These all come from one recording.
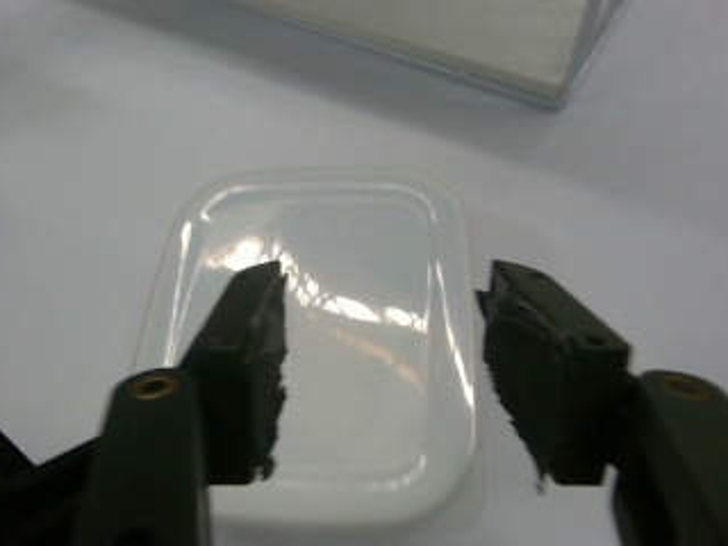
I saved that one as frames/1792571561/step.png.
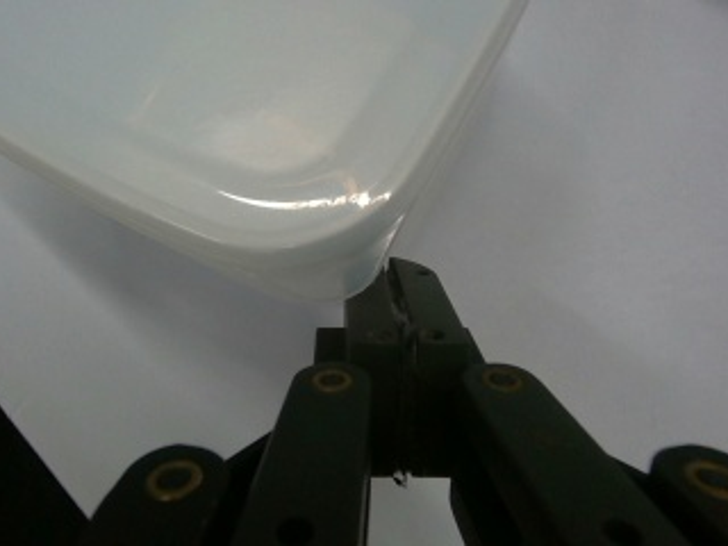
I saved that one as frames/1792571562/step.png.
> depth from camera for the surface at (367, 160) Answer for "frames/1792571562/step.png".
Roughly 14.3cm.
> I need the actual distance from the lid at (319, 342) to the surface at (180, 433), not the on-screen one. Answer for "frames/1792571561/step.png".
Roughly 16.6cm.
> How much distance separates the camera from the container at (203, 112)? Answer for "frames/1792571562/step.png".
Roughly 16.1cm.
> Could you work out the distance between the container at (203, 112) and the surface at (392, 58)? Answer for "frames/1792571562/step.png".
Roughly 6.5cm.
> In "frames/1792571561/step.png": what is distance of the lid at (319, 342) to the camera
Roughly 22.6cm.
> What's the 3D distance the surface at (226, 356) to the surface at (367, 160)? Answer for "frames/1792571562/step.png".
Roughly 7.1cm.
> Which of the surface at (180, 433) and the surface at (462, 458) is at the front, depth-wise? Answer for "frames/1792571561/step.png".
The surface at (180, 433).
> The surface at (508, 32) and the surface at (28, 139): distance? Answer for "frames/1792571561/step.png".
Roughly 31.3cm.
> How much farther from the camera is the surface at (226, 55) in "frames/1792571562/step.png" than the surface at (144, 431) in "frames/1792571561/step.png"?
10.5cm.
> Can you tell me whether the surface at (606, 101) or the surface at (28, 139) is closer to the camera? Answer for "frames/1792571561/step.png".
The surface at (606, 101).
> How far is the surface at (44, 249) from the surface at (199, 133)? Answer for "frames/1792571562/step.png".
Roughly 6.2cm.
